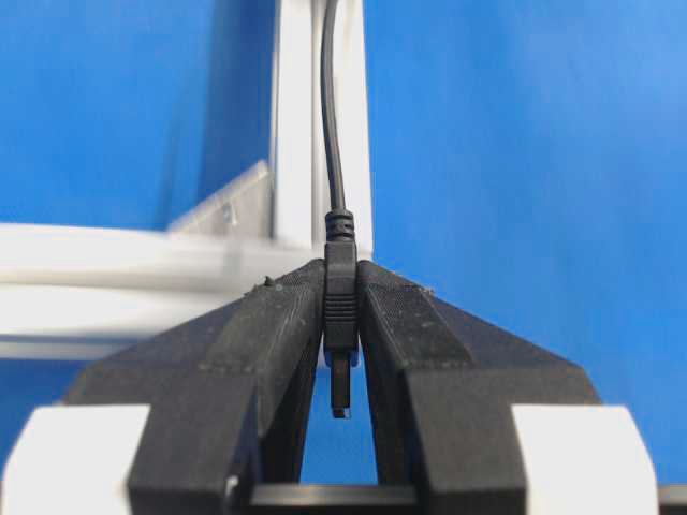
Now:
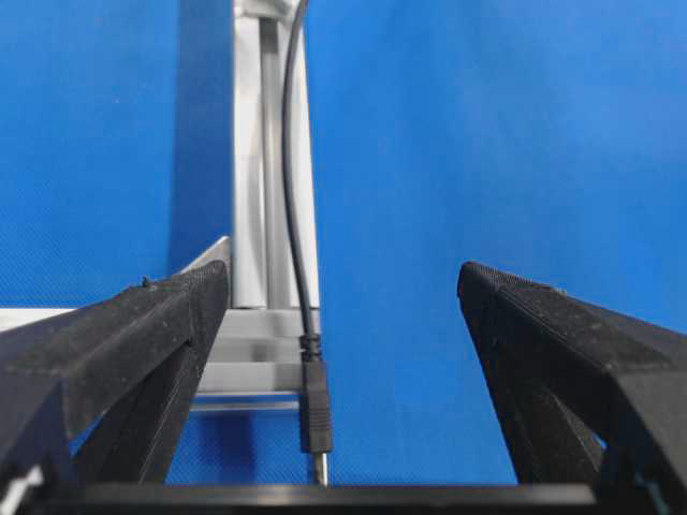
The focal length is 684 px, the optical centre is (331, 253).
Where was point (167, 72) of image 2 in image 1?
out of view
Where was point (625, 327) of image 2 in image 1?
on the gripper
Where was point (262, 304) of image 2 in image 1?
[306, 239]
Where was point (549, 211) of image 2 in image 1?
[624, 165]
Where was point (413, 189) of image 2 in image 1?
[474, 131]
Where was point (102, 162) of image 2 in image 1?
[125, 82]
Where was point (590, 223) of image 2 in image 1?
[670, 180]
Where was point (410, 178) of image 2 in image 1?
[470, 120]
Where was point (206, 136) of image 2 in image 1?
[243, 61]
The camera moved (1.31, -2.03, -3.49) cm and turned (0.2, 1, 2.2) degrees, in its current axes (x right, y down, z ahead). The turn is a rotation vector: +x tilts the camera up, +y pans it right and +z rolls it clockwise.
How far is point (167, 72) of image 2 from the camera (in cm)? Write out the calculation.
Match in image 1: out of view, so can't triangulate
Depth by eye ≈ 30.6 cm
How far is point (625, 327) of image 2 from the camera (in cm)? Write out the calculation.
Match in image 1: it moves with the camera, so can't triangulate
Depth by eye ≈ 10.0 cm
